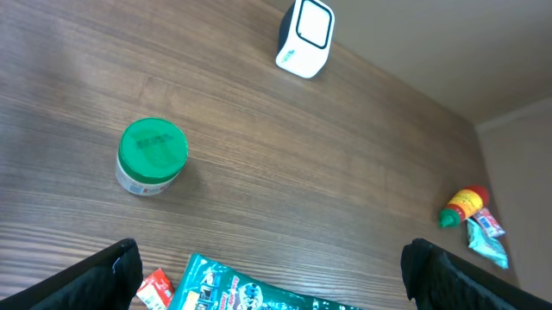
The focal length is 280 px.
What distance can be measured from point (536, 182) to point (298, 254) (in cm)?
76.1

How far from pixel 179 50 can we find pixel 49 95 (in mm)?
186

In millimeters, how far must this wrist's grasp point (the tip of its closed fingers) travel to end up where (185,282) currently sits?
266

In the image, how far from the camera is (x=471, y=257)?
2.139ft

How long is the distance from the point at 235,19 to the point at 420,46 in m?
0.445

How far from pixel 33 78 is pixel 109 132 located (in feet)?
0.325

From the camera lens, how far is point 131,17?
1.356 feet

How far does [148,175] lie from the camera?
10.61 inches

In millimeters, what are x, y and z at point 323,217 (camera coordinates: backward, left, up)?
(-468, -77, -103)

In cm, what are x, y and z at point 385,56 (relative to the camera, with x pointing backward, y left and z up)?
(-69.8, -27.2, 24.9)

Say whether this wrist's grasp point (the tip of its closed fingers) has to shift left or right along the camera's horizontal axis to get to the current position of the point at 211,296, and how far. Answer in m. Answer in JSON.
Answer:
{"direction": "left", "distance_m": 0.073}

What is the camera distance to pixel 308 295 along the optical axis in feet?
1.310

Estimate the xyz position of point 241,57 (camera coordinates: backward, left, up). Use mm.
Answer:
(-497, 63, 175)

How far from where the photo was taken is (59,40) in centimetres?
34.9

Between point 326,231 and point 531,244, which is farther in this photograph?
point 531,244

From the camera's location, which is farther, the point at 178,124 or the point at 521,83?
the point at 521,83

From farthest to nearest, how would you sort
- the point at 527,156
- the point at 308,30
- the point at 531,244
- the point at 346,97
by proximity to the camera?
the point at 527,156
the point at 531,244
the point at 346,97
the point at 308,30

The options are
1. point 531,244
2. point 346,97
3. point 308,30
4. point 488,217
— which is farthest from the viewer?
point 531,244

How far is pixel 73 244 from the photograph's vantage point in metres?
0.288

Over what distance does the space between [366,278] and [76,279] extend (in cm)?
48.4

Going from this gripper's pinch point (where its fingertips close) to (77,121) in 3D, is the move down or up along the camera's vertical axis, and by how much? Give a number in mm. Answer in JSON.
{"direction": "up", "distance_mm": 74}

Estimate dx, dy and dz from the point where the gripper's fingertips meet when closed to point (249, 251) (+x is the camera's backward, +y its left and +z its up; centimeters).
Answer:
(-28.6, 3.6, -9.8)

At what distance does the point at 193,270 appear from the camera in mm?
324

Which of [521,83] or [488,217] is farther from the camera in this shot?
[521,83]

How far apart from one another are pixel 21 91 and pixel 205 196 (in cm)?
23.8

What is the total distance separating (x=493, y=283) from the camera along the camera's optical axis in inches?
2.52

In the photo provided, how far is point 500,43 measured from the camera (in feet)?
2.103
